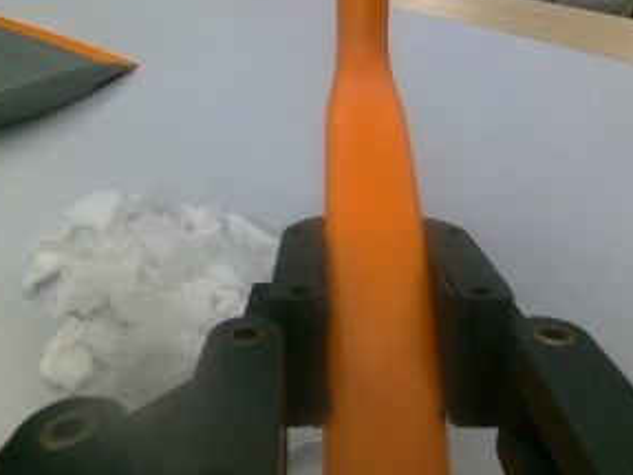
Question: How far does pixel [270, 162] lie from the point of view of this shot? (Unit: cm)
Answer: 26.1 cm

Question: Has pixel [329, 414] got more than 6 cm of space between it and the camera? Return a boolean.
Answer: true

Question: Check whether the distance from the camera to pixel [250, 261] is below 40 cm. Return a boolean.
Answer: true

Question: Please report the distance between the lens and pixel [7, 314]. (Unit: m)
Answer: 0.214 m

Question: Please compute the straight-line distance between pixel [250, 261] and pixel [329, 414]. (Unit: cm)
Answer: 14.4 cm

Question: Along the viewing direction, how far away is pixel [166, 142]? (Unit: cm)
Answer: 28.2 cm

